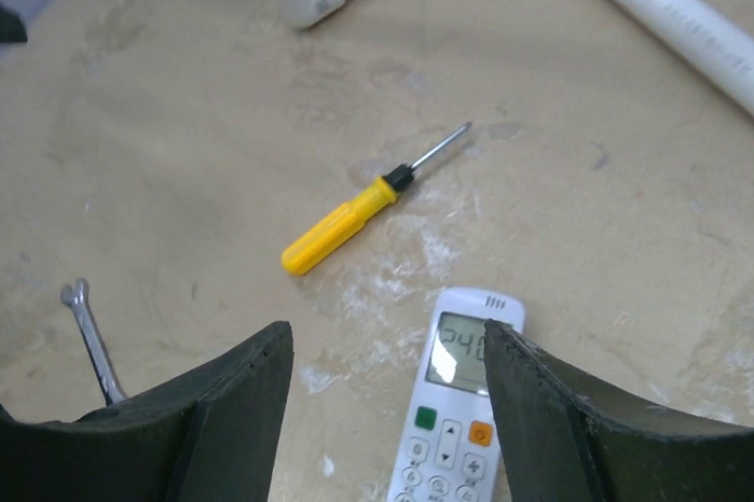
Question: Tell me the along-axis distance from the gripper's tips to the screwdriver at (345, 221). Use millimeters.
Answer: The screwdriver at (345, 221) is 124 millimeters ahead.

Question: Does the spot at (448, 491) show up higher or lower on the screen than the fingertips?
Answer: In the image, the spot at (448, 491) appears lower than the fingertips.

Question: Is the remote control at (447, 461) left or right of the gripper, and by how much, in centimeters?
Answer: Best guess: 2.6 centimeters right.

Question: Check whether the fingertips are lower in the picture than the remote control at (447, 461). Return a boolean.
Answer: False.

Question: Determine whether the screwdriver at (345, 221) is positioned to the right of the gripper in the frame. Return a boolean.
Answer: False

